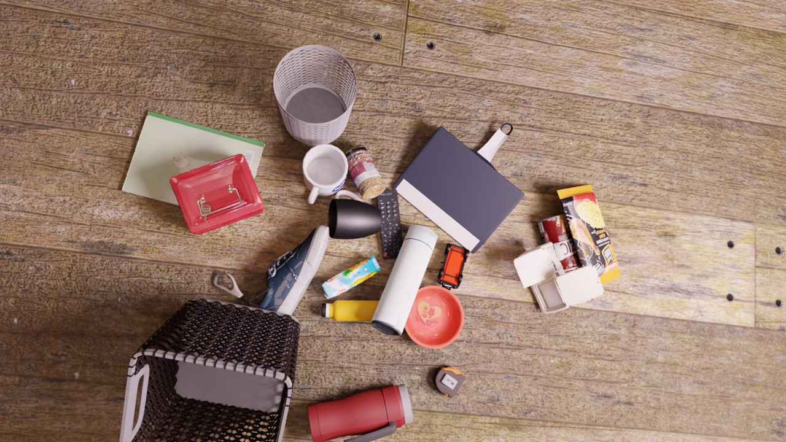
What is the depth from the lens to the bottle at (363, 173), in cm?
119.9
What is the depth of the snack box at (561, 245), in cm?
123.7
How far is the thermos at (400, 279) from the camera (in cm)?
115.7
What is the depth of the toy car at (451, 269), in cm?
120.9
